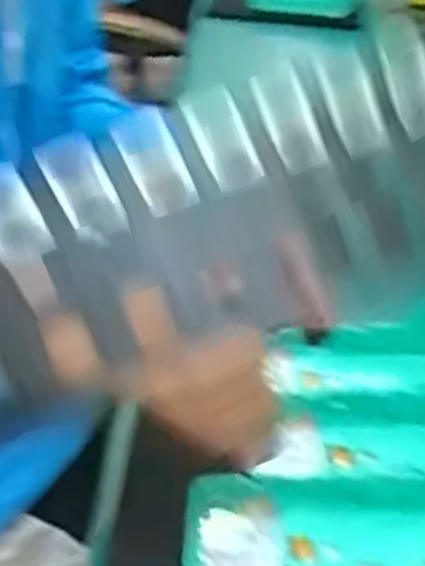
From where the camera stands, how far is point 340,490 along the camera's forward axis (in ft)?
1.586

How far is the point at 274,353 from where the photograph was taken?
606 millimetres

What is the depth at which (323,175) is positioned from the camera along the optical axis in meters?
0.150

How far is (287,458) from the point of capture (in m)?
0.512

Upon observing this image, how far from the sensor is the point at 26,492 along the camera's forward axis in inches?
29.78

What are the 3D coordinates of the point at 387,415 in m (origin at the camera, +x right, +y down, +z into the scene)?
(0.104, 0.079, 0.551)

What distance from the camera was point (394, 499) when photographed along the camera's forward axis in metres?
0.483

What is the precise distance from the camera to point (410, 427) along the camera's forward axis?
21.73 inches

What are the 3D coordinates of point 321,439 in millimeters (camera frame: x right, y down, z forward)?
(64, 91, 543)

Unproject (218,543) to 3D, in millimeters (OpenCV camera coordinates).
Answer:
(3, 127, 456)

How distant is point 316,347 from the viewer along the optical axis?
2.011 ft

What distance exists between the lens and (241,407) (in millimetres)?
430
